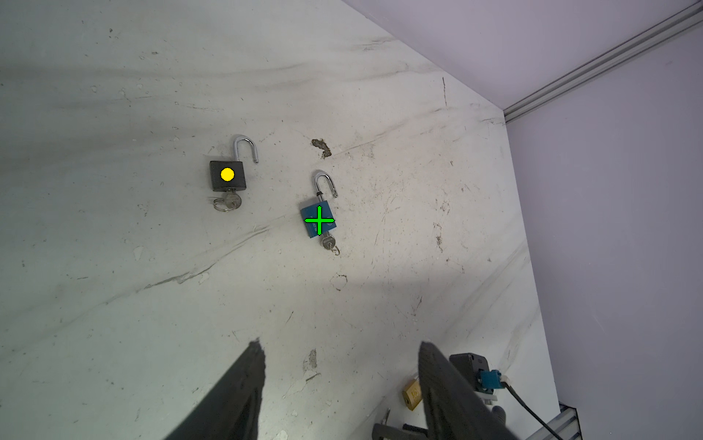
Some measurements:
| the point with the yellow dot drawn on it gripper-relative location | 11.8 centimeters left, 0.9 centimeters up, 18.7 centimeters forward |
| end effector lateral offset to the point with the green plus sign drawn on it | 2.8 centimeters left |
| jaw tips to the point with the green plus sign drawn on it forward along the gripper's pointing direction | 20.5 centimeters |
